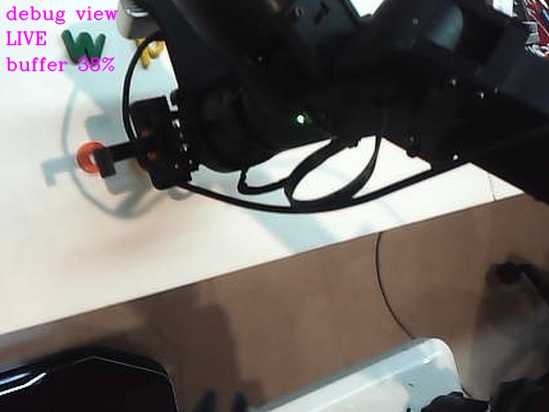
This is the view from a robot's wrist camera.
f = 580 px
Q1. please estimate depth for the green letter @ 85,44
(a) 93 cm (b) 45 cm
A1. b

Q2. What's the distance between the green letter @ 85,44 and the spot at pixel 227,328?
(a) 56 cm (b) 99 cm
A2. b

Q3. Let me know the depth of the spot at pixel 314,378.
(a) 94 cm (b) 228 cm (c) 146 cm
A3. c

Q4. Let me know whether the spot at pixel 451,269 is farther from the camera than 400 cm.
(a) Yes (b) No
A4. b

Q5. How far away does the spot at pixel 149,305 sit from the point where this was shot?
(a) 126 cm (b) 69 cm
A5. a

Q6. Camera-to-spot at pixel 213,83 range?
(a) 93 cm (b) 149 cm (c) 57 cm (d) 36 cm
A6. d

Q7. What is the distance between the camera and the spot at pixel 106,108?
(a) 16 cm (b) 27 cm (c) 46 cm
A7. c

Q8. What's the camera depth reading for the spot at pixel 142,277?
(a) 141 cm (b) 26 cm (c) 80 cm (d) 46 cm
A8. d

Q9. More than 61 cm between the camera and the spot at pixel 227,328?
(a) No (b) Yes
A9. b

